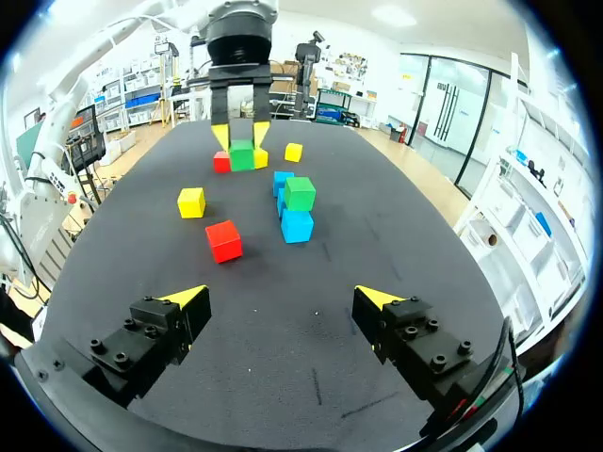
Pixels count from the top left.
Input: Seen from the camera, which is farther off, point [150, 95] or point [401, 80]?
Output: Point [401, 80]
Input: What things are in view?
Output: Colored cubes on a dark table, a robot arm with a gripper, black and yellow gripper fingers in the foreground, white shelves, a chair and glass doors.
Input: In this picture, how far from the camera is the blue cube seen at [296, 226]? Use cm. Write numbers in words.
Output: Twenty-two centimetres
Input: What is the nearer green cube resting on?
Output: Blue cubes
Input: Find the distance between point [357, 59] and point [202, 58]. Use cm. Write numbers in words.
Output: Three hundred thirty-one centimetres
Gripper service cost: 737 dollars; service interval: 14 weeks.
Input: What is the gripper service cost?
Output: The gripper service cost is 737 dollars.
Input: distance from point [181, 153] to the blue cube seen at [296, 226]? Use cm. Write numbers in words.
Output: Thirty-five centimetres
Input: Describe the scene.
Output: A wide-angle view shows a dark table with red, yellow, green and blue cubes in a bright lab or workshop. A robot arm reaches over the far side with its yellow-tipped gripper at a green cube, while another gripper's fingers frame the foreground. Shelves and equipment line the room, with glass doors on the right.
